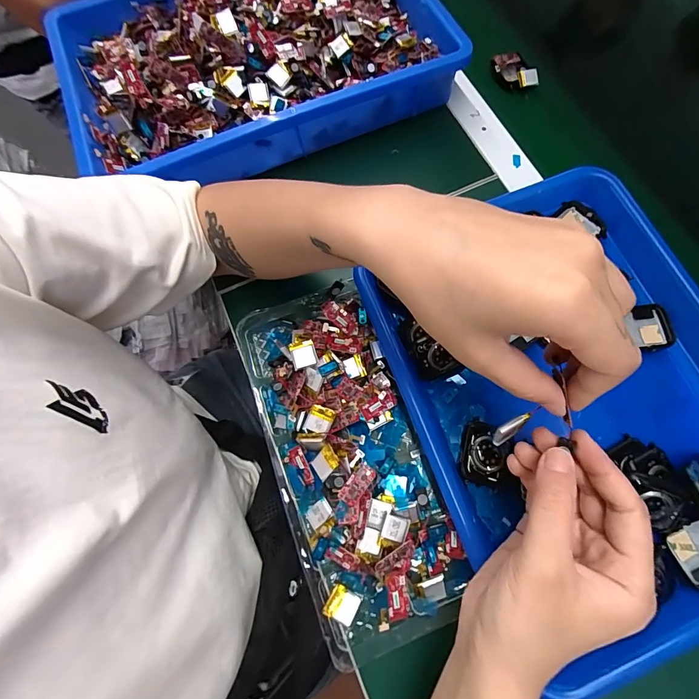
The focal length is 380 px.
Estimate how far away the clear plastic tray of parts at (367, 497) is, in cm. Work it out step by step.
Edges: (297, 300), (411, 643)
True span: about 26.8 cm
Span in the image = sqrt((411 - 297)^2 + (643 - 300)^2) = 361 px
Depth = focal length * true span / span in the image = 380 * 26.8 / 361 = 28.2 cm
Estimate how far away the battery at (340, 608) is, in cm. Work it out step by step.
Edges: (344, 586), (327, 618)
True span: about 2.5 cm
Span in the image = sqrt((344 - 327)^2 + (618 - 586)^2) = 36 px
Depth = focal length * true span / span in the image = 380 * 2.5 / 36 = 26.4 cm
